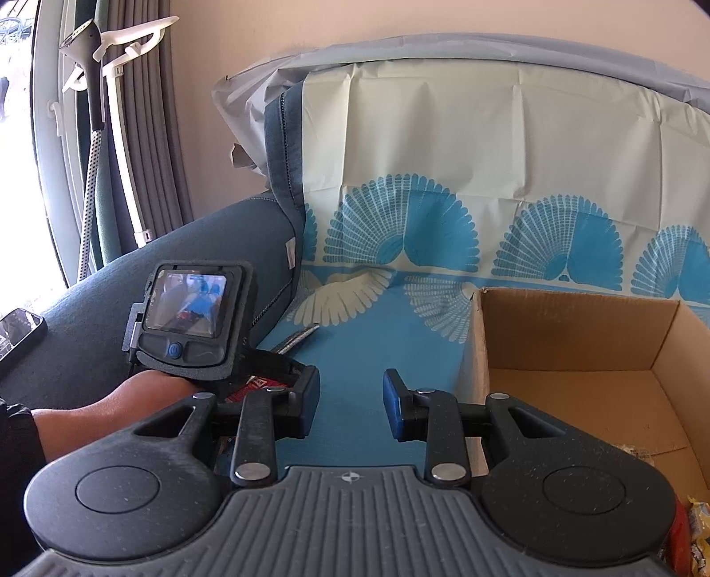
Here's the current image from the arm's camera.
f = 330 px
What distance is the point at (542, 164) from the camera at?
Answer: 18.1 inches
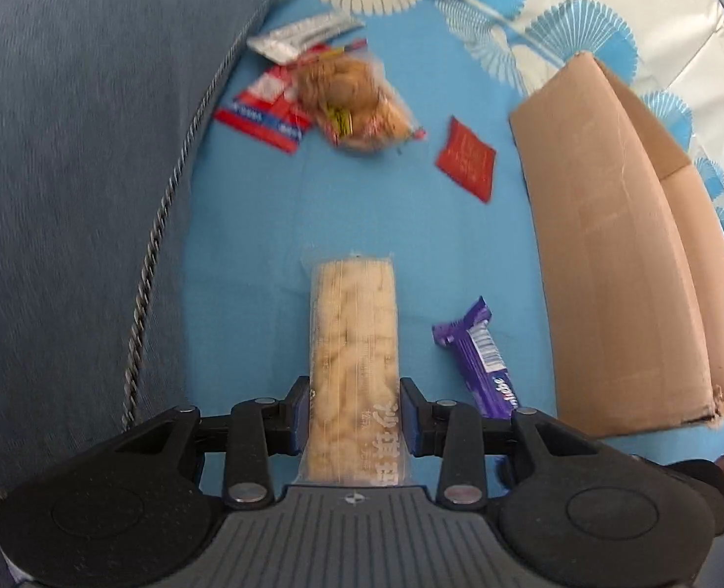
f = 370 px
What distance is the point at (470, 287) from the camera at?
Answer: 9.7 inches
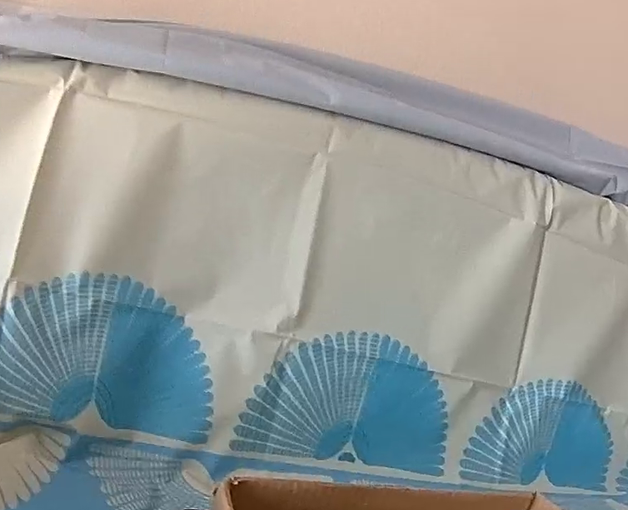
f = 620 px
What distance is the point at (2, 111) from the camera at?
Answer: 23.7 inches
